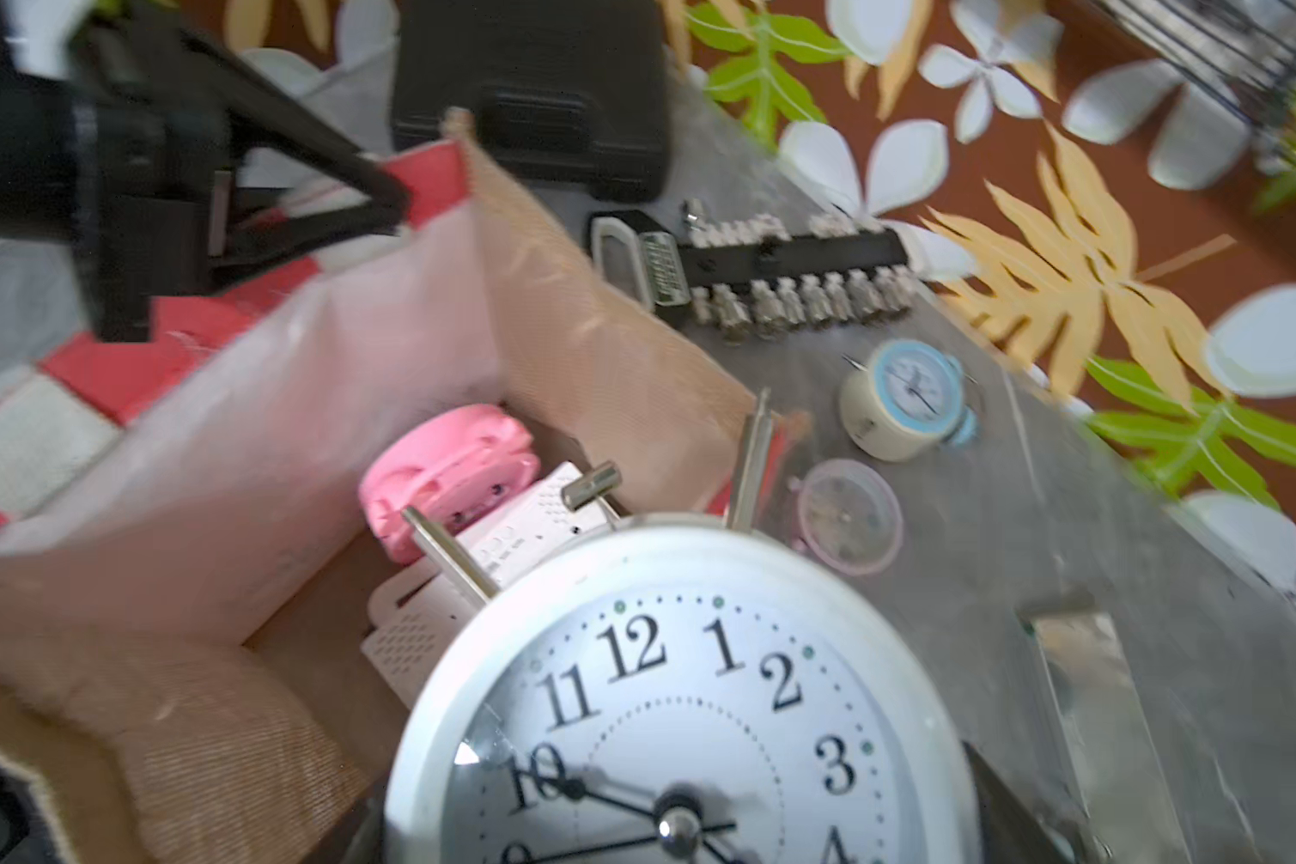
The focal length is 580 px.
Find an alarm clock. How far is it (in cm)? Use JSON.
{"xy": [902, 404], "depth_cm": 45.6}
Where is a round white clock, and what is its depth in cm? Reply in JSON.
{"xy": [678, 791], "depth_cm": 8.2}
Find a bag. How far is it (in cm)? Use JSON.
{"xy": [106, 569], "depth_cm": 24.0}
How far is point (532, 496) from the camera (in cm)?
35.8
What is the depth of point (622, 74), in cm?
50.0
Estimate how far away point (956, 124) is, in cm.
48.1
